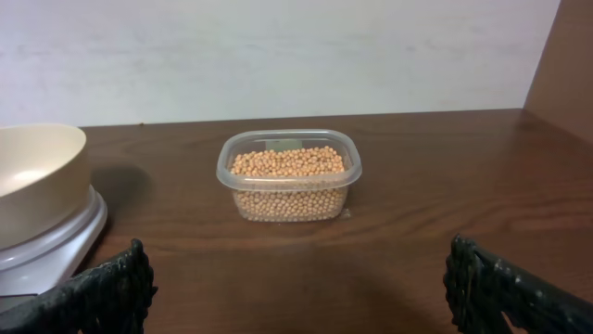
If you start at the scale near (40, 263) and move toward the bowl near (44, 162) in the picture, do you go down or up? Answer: Up
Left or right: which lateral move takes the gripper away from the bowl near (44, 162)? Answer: Right
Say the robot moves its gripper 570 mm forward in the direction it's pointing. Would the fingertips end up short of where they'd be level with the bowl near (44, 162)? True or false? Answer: False
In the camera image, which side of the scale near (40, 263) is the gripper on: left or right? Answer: Right
